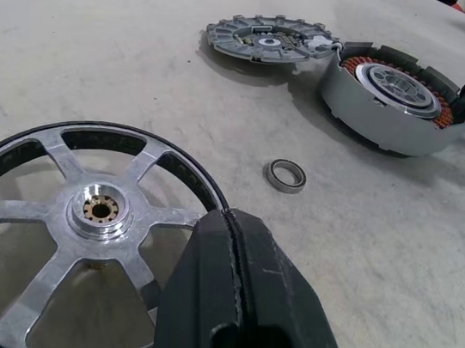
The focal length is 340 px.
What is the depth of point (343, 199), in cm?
16.7
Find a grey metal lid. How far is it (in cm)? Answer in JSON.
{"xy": [278, 39], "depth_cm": 23.6}
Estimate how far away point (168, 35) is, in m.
0.23
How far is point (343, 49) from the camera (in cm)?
22.0
